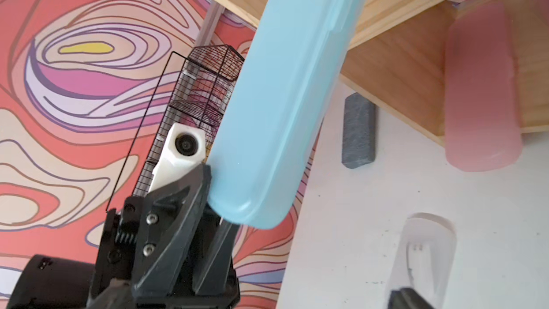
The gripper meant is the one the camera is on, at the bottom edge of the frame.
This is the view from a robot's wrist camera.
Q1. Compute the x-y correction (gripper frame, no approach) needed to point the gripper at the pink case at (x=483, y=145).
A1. 9.8 inches to the right, 2.8 inches down.

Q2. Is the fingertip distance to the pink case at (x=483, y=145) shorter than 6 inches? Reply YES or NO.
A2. NO.

